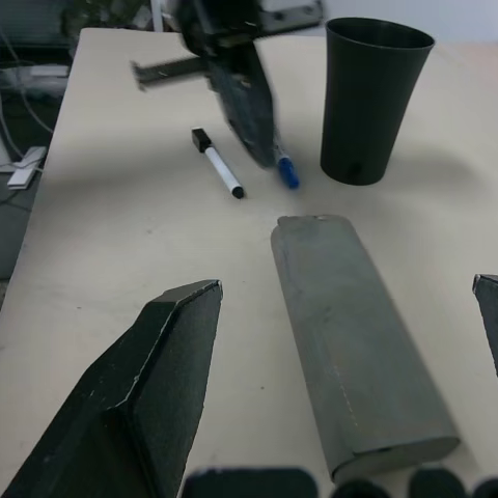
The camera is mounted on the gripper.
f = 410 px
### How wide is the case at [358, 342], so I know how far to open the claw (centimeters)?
Looks like 5.2cm.

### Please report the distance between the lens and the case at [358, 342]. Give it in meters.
Somewhere near 0.187m.

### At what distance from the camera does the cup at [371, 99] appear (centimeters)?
It's roughly 28.5cm from the lens.

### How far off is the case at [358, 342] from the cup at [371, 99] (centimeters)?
It comes to 18.0cm.

